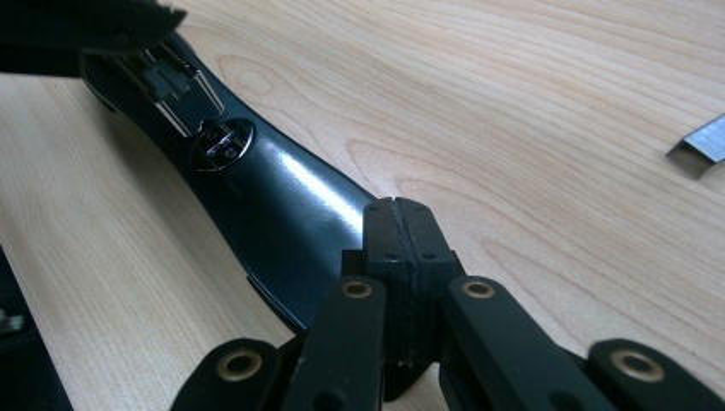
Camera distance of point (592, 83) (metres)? About 0.151 metres from the camera.
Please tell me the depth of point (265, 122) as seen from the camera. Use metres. About 0.155 metres.
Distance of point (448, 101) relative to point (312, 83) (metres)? Somewhere around 0.066 metres.
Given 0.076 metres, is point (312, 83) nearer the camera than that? nope
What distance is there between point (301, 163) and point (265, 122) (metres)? It comes to 0.029 metres.
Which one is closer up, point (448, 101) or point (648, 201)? It looks like point (648, 201) is nearer.
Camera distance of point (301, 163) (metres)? Its depth is about 0.140 metres.
